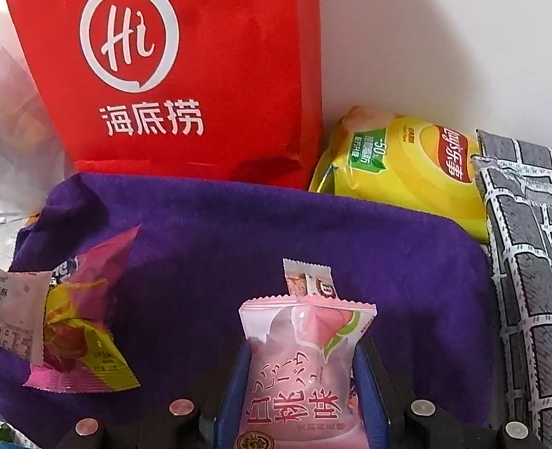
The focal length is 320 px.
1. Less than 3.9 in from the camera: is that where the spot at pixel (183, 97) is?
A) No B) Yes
A) No
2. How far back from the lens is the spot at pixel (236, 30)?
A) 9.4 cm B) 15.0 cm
B) 15.0 cm
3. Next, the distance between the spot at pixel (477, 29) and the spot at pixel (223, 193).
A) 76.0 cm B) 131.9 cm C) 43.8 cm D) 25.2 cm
D) 25.2 cm
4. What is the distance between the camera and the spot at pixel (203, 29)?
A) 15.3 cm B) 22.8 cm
A) 15.3 cm
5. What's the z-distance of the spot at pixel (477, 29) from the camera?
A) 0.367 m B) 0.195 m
B) 0.195 m
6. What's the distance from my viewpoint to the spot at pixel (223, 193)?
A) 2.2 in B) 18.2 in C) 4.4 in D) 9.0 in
D) 9.0 in
